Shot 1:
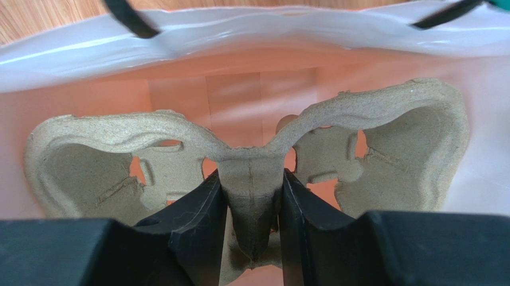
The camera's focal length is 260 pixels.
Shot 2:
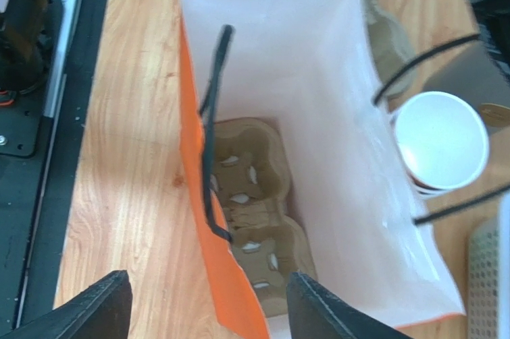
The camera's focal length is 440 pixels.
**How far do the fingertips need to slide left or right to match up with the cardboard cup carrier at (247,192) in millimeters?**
Probably 42 mm to the right.

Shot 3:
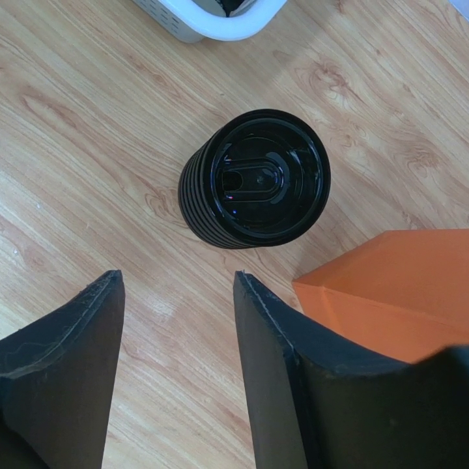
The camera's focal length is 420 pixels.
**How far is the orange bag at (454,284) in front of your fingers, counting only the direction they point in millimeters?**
Approx. 46 mm.

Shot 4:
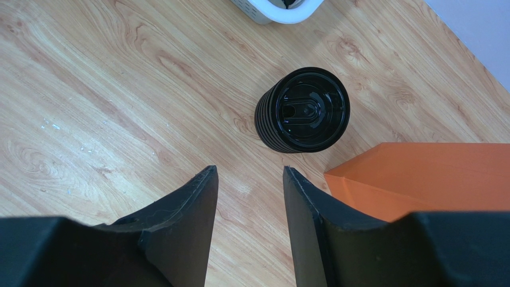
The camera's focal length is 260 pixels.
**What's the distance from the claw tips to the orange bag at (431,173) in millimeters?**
Around 186 mm, I'd say.

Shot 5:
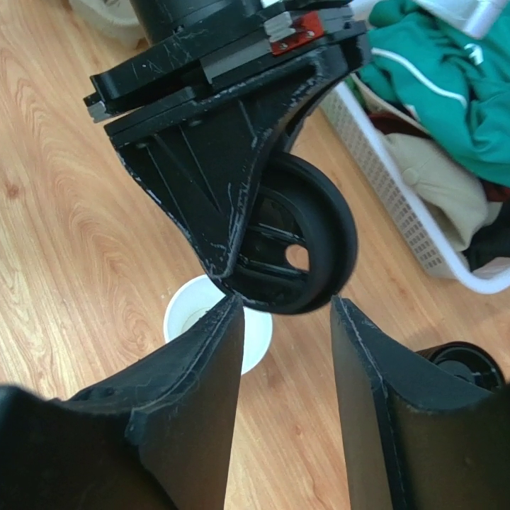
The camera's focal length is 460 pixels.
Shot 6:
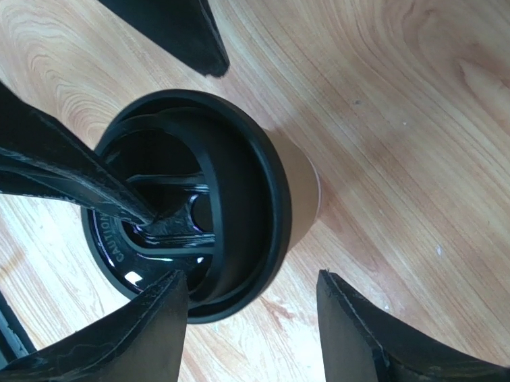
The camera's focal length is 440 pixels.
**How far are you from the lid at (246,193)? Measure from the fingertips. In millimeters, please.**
My estimate: 30 mm.

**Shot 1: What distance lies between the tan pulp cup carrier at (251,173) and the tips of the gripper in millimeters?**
Looks like 44 mm.

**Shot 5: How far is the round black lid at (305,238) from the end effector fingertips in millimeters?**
About 65 mm.

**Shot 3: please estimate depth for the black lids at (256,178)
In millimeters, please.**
That's 291 mm.

